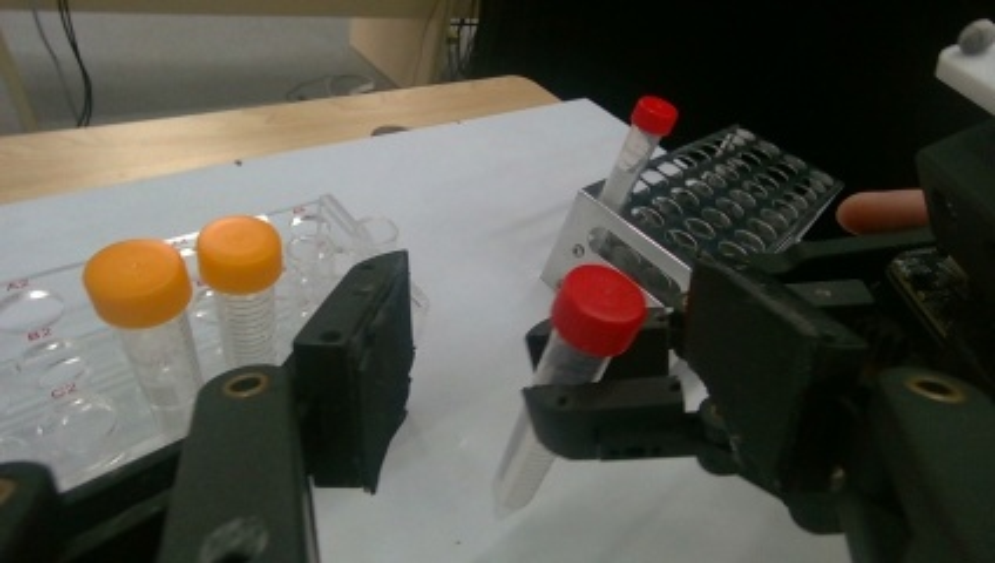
Moving a pointer leftward across the image, is the orange-capped tube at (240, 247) reached after the red cap at (599, 306)?
=> yes
If the box drawn around the red cap at (599, 306) is expanded until it covers the orange-capped tube too, which vertical edge of the box stays where it was, the right or left one?
=> right
